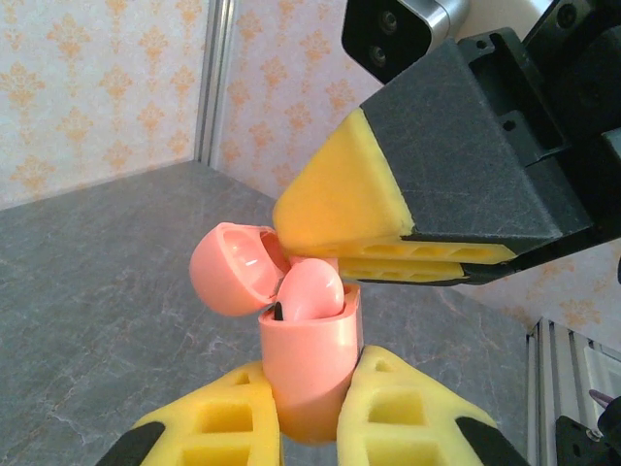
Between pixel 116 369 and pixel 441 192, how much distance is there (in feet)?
1.236

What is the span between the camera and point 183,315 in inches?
17.51

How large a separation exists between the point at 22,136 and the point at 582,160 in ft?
2.096

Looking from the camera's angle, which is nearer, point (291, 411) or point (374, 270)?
point (291, 411)

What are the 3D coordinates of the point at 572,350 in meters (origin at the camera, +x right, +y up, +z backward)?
(0.404, -0.177, -0.571)

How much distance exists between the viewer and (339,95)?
0.670 m

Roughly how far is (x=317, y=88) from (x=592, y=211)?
2.109ft

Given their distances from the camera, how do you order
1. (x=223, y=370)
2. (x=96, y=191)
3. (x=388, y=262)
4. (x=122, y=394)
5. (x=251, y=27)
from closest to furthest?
(x=388, y=262), (x=122, y=394), (x=223, y=370), (x=96, y=191), (x=251, y=27)

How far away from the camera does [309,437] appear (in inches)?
3.03

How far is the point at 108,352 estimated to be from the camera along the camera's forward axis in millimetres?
378

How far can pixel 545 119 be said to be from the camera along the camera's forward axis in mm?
102

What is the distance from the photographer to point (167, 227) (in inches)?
22.97

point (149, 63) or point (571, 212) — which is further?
point (149, 63)

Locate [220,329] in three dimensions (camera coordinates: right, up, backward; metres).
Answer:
(-0.098, -0.110, -0.440)

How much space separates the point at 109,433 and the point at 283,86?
0.609 metres

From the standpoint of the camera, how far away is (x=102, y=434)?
313 millimetres

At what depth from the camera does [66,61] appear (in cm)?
53.0
